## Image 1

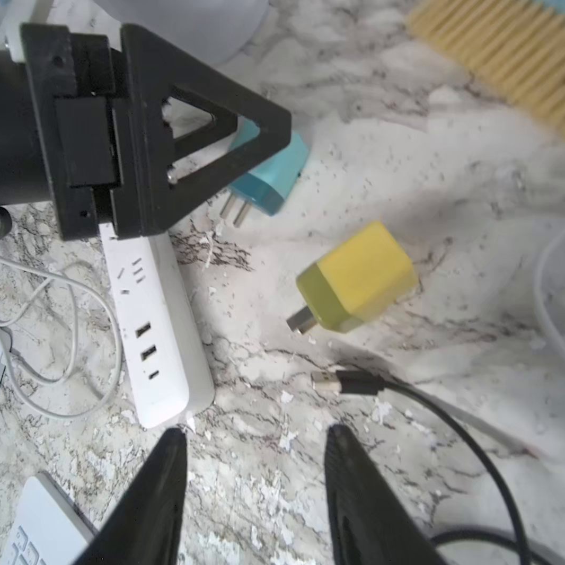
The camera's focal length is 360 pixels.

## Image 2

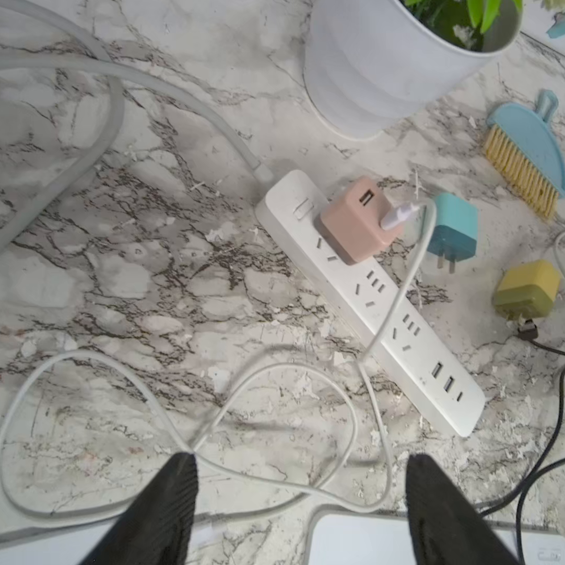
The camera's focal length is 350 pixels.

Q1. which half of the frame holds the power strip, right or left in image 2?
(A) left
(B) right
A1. B

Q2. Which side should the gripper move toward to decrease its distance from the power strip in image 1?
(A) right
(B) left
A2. B

